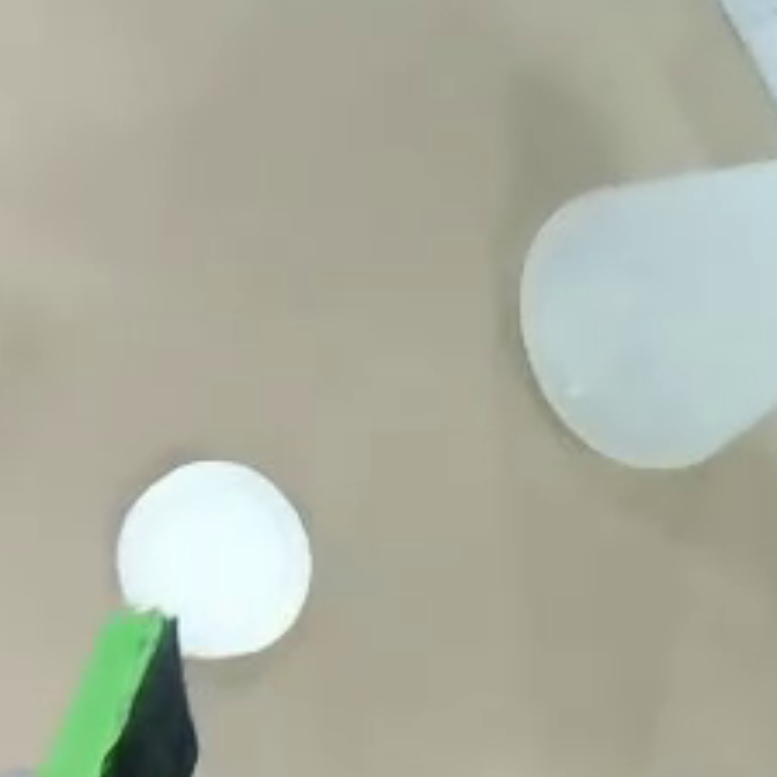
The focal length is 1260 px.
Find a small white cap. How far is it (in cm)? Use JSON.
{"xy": [216, 556], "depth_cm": 32.3}
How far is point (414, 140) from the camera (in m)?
0.424
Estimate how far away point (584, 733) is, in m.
0.390
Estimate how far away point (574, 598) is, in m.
0.404
